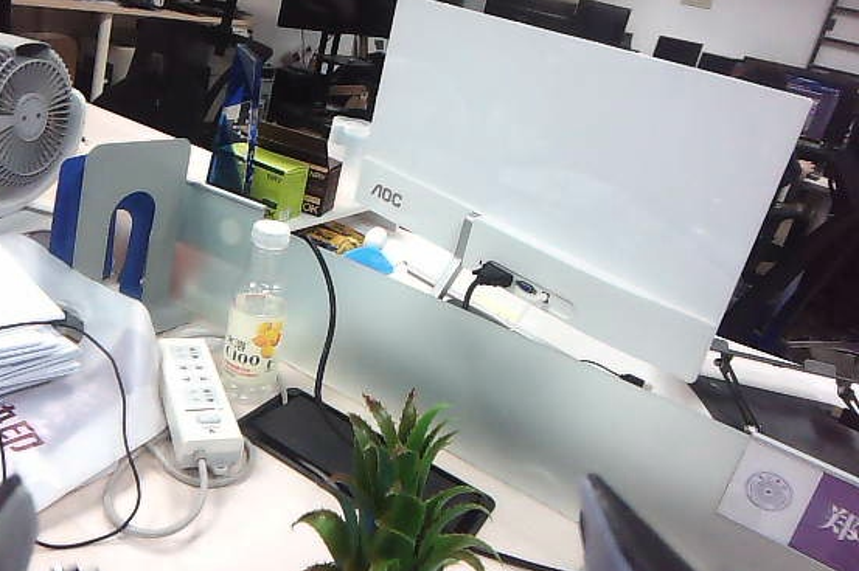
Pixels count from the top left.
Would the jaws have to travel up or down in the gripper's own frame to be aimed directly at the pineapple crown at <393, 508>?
Down
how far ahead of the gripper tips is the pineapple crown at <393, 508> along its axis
Roughly 14.2 centimeters
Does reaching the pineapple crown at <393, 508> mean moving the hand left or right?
Right
